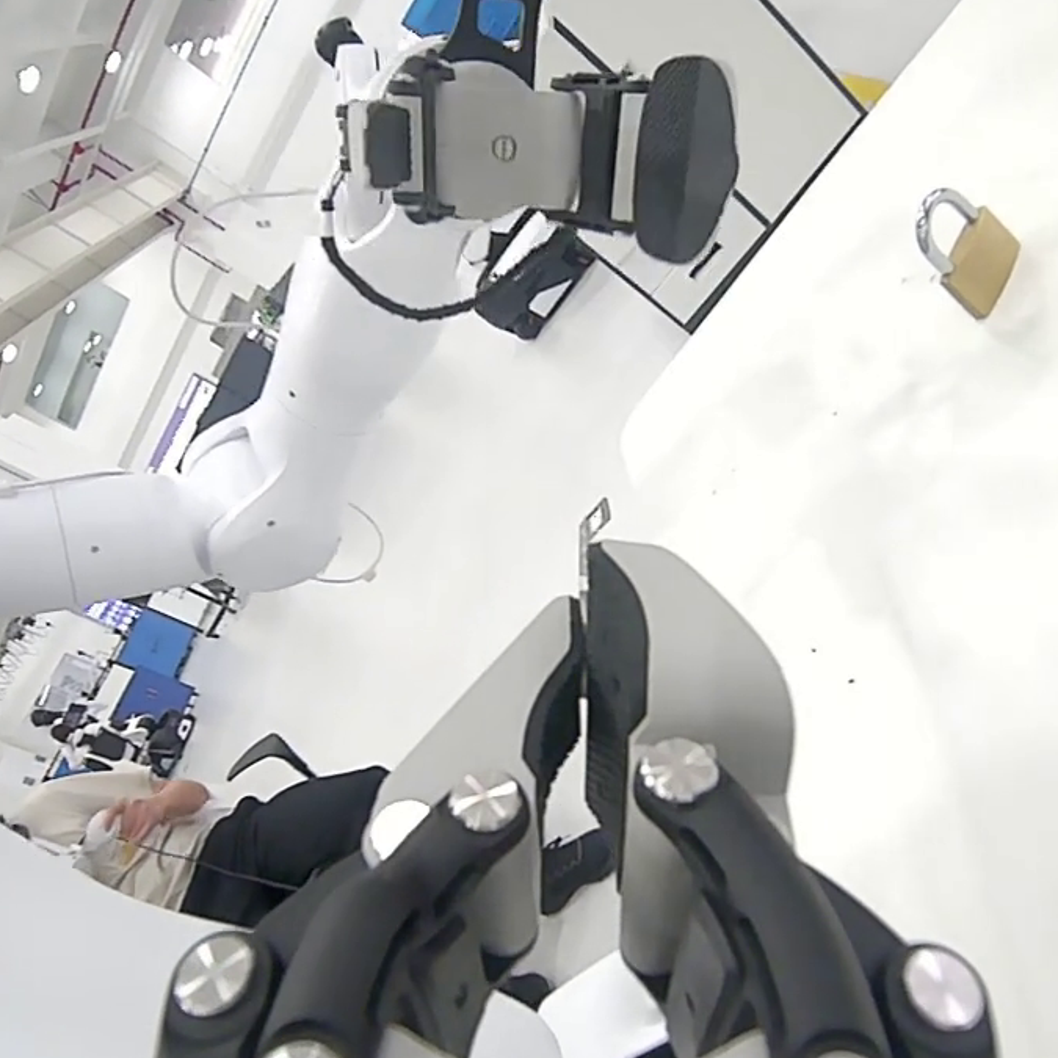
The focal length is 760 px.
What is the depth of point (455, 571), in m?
3.233
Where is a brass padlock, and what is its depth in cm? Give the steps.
Pixel: (972, 257)
Endpoints: (936, 276), (996, 216)
Apparent size = √((996 - 936)² + (276 - 216)²) = 85 px
Actual size ≈ 4.3 cm
Depth = focal length × actual size / apparent size = 760 × 4.3 / 85 = 38.4 cm
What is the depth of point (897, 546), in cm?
36.4
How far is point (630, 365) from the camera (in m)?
2.862
